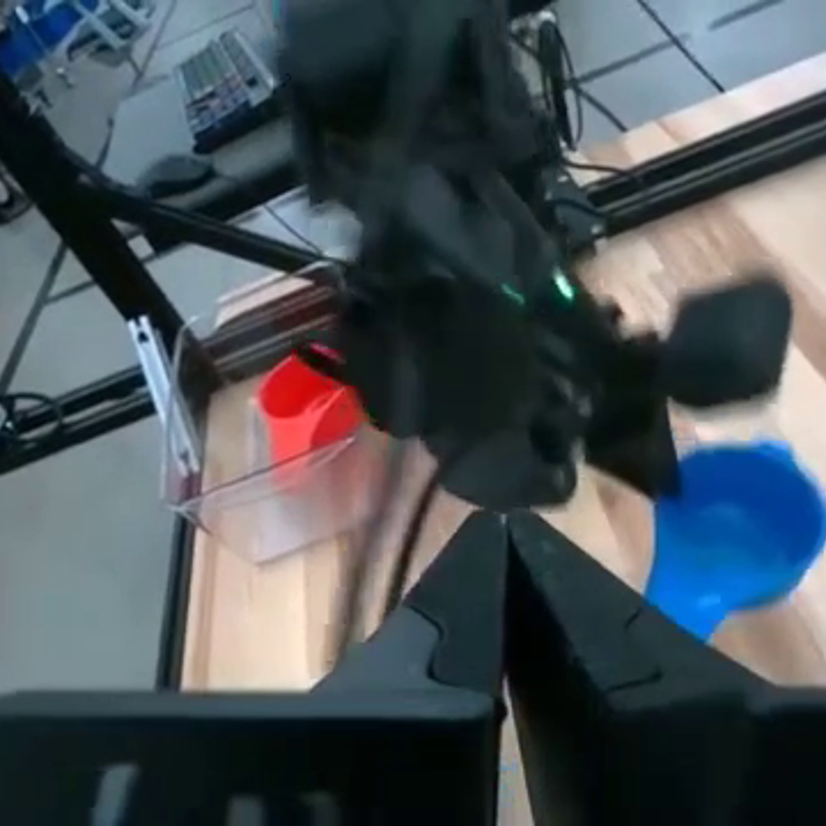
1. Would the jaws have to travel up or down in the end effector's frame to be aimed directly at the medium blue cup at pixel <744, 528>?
The gripper should go down.
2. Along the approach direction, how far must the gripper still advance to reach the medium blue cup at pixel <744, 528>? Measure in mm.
Around 231 mm to go.
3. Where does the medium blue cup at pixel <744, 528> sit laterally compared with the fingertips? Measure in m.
0.146 m to the right, roughly.
